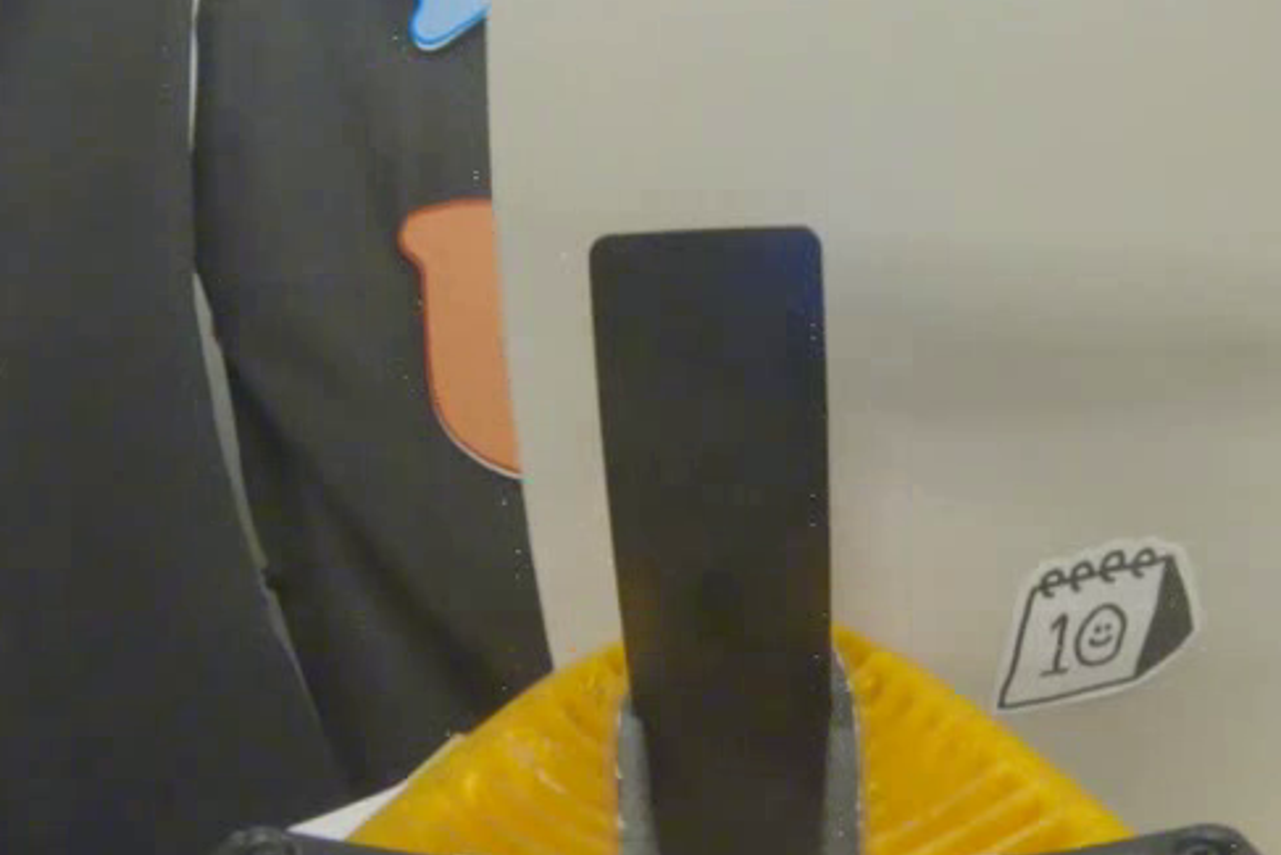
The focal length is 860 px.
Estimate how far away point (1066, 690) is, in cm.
15.0
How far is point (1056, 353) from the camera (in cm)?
14.2
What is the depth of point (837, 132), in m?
0.140
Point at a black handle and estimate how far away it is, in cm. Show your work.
Position in the image: (719, 532)
Endpoints: (616, 577), (828, 568)
Size in the image = sqrt((828 - 616)**2 + (577 - 568)**2) = 212 px
True size ~ 3.0 cm
Distance = focal length * true size / size in the image = 860 * 3.0 / 212 = 12.2 cm
